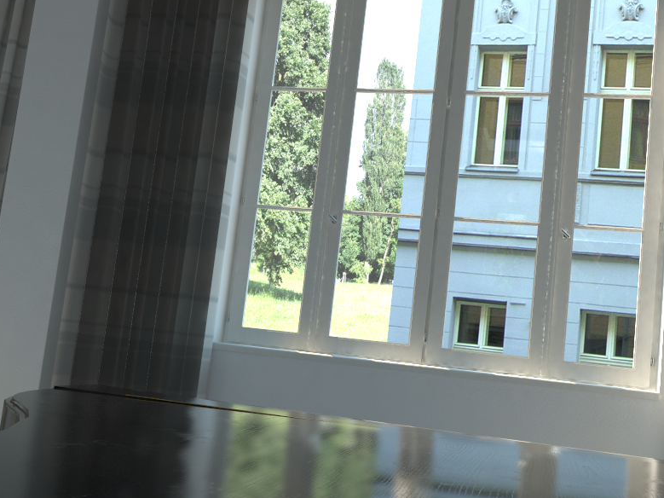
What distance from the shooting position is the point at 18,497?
60cm

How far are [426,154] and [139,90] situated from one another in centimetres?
144

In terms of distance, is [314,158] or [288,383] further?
[314,158]

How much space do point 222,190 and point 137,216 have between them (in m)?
0.42

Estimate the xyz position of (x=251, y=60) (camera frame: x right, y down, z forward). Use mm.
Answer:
(-398, -936, 3792)

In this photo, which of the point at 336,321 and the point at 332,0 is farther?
the point at 332,0

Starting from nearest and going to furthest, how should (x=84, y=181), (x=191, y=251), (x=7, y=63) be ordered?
1. (x=191, y=251)
2. (x=84, y=181)
3. (x=7, y=63)

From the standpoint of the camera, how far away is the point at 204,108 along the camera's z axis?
12.0 ft

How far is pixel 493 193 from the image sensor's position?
3443mm

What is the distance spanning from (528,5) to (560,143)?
0.69 m

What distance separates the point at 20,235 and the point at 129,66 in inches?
39.2

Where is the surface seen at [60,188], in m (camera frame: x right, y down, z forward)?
(-1.34, -0.30, 3.79)

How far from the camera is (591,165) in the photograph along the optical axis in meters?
3.34

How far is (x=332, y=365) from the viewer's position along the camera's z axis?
11.2 ft

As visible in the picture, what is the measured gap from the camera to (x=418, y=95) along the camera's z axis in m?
3.61

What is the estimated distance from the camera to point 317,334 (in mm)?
3559

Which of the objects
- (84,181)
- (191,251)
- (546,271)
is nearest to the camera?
(546,271)

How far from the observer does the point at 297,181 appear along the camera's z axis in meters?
3.71

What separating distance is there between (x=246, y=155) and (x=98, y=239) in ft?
2.71

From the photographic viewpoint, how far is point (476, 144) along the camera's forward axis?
11.5 ft

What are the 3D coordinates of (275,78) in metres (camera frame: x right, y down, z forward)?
(-0.28, -0.86, 3.82)

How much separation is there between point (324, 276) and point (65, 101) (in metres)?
1.60

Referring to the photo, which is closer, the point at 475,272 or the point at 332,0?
the point at 475,272
